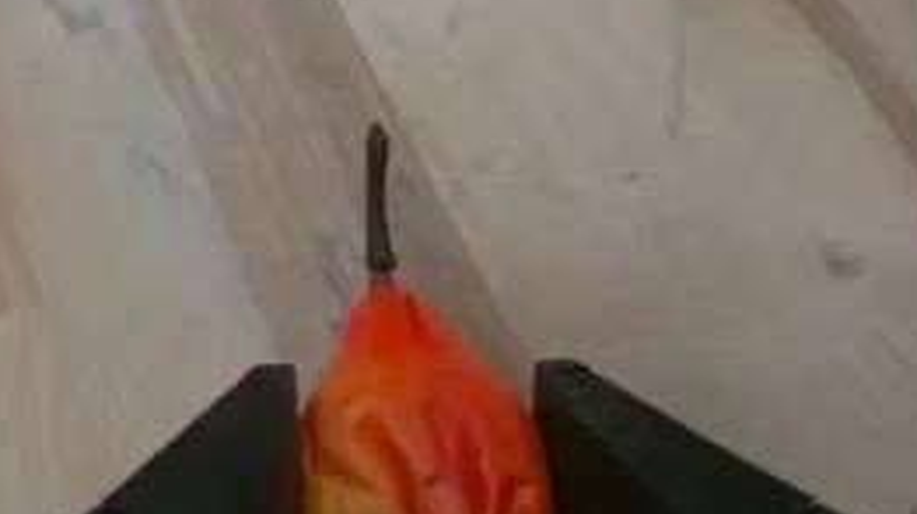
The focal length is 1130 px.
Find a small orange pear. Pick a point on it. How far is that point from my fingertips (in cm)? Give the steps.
Where the fingertips would meet: at (409, 407), depth ~ 10.9 cm
Small orange pear: at (407, 498), depth ~ 9.2 cm
Forward = object depth - fingertip depth = 9.2 - 10.9 = -1.7 cm
Right of the fingertips ~ -0.2 cm
Down from the fingertips ~ 0.5 cm
Total distance = sqrt(forward**2 + right**2 + down**2) = sqrt((-1.7)**2 + (-0.2)**2 + 0.5**2) = 1.8 cm
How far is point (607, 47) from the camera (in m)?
0.123
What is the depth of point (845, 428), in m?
0.108
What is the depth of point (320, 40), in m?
0.131
